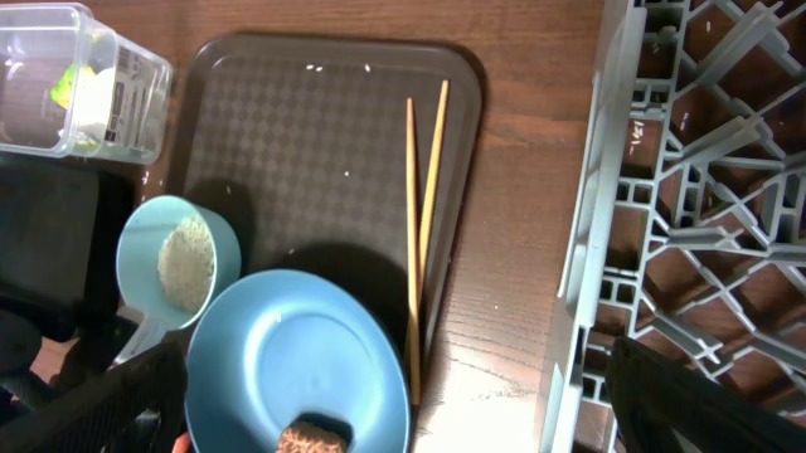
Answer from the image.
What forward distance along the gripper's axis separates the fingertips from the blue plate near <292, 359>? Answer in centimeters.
20.8
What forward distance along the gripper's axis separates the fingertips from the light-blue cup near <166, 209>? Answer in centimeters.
27.4
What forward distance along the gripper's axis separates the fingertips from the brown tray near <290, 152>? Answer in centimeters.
29.6
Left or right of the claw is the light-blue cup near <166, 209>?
left
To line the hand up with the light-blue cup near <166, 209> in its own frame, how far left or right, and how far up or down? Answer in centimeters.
21.6 left, 7.2 down
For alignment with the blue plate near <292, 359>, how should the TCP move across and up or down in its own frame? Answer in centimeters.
9.6 left, 18.9 down
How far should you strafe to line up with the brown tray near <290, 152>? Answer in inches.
4.0 left
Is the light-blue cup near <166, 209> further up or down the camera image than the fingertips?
up
